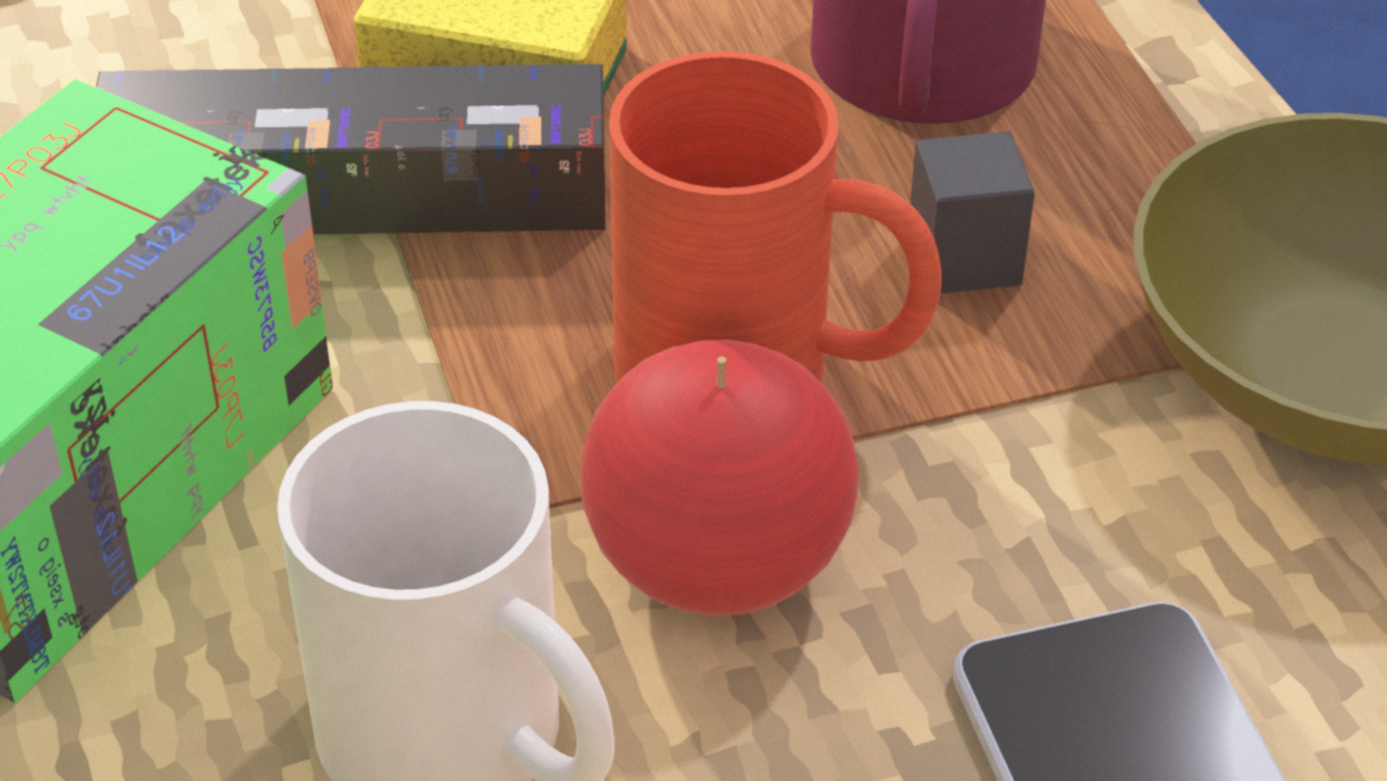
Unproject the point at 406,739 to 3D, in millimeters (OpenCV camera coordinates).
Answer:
(-77, 94, 670)

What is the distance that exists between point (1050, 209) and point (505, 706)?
12.27 inches

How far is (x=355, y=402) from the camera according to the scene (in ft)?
2.668

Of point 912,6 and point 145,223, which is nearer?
point 145,223

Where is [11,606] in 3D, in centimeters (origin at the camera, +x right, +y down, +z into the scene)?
(-19.3, 6.1, 70.3)

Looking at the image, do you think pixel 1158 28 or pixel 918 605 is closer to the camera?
pixel 918 605

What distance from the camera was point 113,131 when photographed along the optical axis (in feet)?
2.514

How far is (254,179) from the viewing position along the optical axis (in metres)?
0.750

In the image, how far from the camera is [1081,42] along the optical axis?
3.121 feet

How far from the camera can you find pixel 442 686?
65.5cm

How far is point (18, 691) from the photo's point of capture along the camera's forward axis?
722mm

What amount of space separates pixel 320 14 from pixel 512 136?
15.2cm

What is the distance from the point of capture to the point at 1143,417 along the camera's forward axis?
811 mm

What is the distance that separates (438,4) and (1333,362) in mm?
341

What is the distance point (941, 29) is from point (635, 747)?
0.306m

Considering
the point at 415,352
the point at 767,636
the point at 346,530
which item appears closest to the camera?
the point at 346,530

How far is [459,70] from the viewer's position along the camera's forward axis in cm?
87.3

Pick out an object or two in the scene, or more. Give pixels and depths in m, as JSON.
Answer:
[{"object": "mug", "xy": [742, 235], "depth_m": 0.738}, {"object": "box", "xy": [407, 140], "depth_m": 0.845}]
